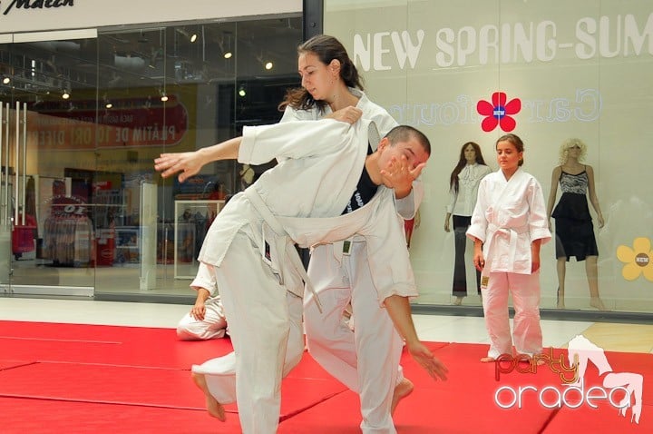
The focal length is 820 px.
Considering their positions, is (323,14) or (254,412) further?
(323,14)

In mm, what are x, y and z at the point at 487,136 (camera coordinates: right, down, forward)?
(1503, -749, 7629)

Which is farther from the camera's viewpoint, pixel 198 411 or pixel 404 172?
pixel 198 411

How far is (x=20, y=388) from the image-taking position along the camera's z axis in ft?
12.1

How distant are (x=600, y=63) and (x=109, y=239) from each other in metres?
5.63

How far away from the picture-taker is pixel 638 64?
284 inches

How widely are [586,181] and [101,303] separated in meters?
5.16

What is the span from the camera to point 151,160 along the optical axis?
9.16 metres

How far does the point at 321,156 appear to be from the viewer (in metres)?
2.57

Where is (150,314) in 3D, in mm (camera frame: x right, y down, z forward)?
(-1662, 919, 7703)

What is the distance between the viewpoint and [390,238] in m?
2.69

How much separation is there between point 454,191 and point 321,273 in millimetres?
4893

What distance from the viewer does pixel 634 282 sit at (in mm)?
7254

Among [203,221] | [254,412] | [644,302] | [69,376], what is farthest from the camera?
[203,221]

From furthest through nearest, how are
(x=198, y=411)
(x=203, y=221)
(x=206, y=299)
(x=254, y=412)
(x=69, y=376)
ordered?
(x=203, y=221), (x=206, y=299), (x=69, y=376), (x=198, y=411), (x=254, y=412)

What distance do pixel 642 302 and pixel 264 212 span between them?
5602 millimetres

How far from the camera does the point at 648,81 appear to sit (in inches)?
283

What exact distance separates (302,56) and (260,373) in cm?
122

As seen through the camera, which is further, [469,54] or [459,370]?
[469,54]

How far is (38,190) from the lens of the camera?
9906 millimetres

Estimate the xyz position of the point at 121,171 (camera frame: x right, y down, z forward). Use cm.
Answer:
(-234, -52, 930)

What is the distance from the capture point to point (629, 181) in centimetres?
727

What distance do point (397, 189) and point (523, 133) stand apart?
16.6 ft
